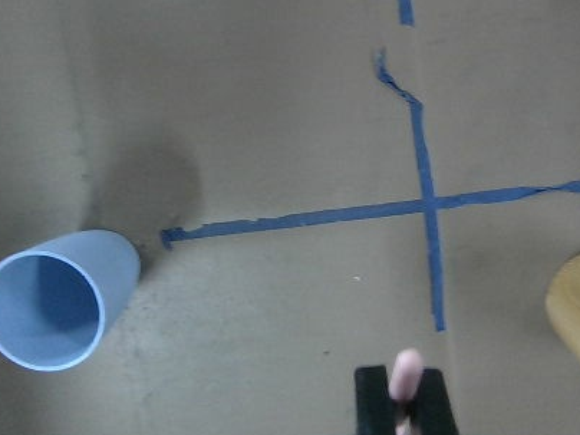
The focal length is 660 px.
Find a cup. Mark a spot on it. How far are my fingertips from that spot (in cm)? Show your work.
Where the fingertips would meet: at (399, 414), depth: about 16.0 cm
Cup: at (50, 299), depth: about 47.2 cm
Forward = object depth - fingertip depth = 47.2 - 16.0 = 31.2 cm
Right of the fingertips: about -22.7 cm
Down from the fingertips: about 3.6 cm
Total distance = sqrt(forward^2 + right^2 + down^2) = sqrt(31.2^2 + (-22.7)^2 + 3.6^2) = 38.8 cm
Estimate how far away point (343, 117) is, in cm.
49.6
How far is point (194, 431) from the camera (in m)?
0.538
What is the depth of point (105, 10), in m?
0.487
